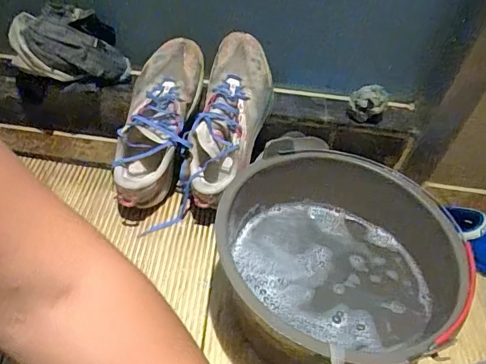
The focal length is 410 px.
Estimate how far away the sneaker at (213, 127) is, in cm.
65.0
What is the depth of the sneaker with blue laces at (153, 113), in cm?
65.2
